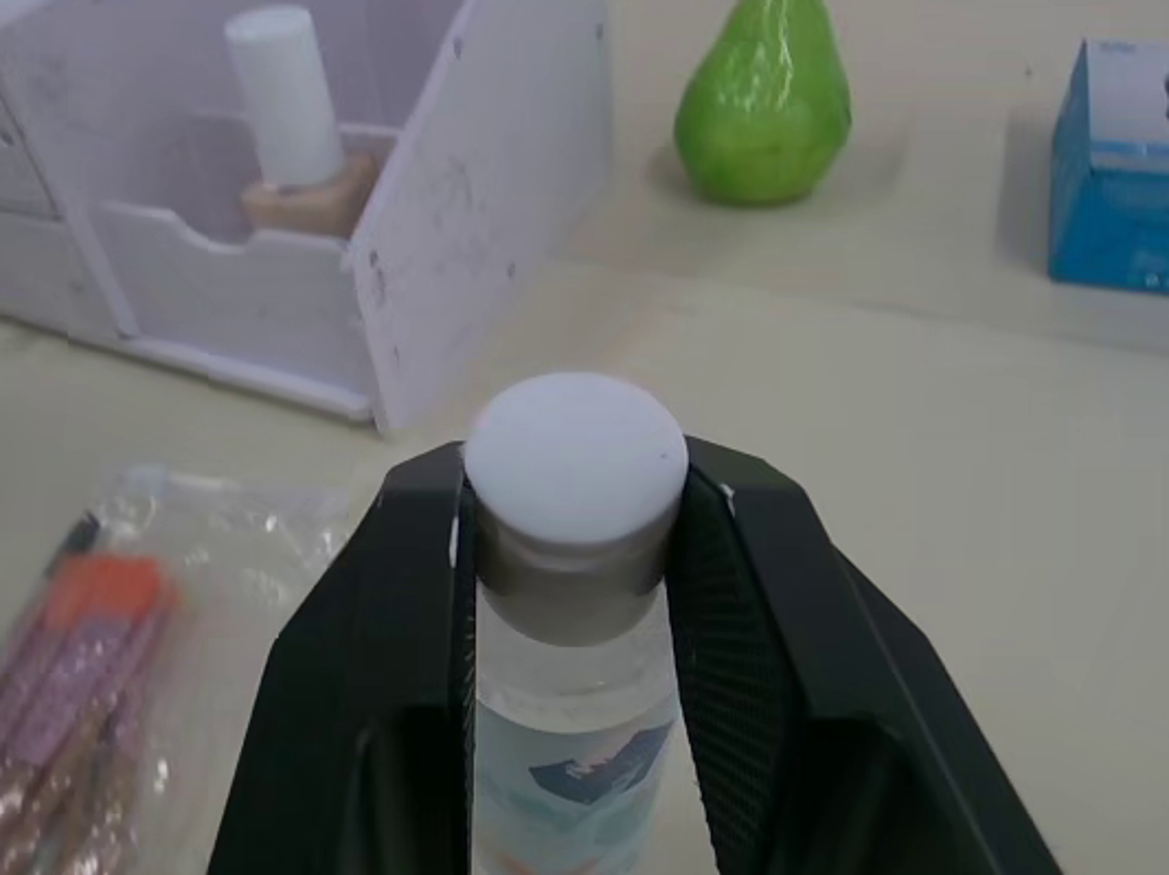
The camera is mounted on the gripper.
**Would moving the white-capped bottle located at (573, 459) leftward in the camera view bring it horizontally closer to the white cap located at (273, 40)?**
Yes

**To crop this photo so the white-capped bottle located at (573, 459) is cut out but the white cap located at (273, 40) stays in, which side should be trimmed: right or left?**
Right

